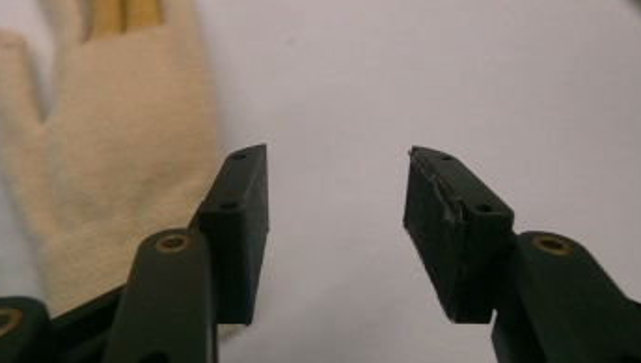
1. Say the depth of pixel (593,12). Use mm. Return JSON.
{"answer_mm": 272}
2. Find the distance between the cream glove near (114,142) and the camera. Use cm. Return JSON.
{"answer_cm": 15.3}
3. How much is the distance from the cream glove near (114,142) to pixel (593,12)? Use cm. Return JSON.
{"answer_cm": 30.2}
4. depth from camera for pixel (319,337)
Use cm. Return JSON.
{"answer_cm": 17.3}
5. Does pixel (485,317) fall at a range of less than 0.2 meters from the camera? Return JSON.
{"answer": true}
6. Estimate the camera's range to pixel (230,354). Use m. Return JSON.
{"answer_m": 0.164}
